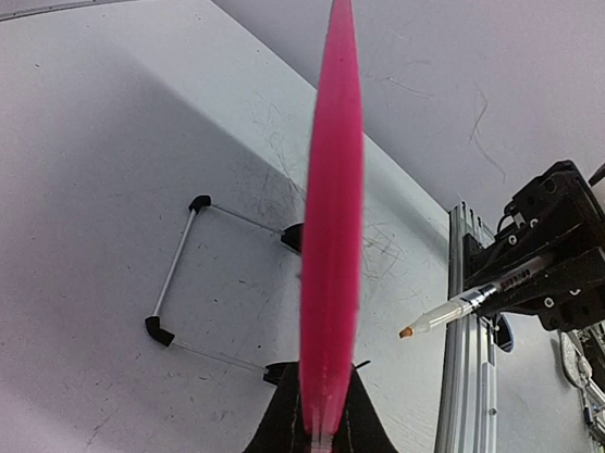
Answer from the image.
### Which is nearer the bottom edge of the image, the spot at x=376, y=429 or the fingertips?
The spot at x=376, y=429.

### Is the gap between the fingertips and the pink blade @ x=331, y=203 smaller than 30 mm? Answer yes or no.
No.

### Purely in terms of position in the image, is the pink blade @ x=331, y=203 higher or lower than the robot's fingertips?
Higher.

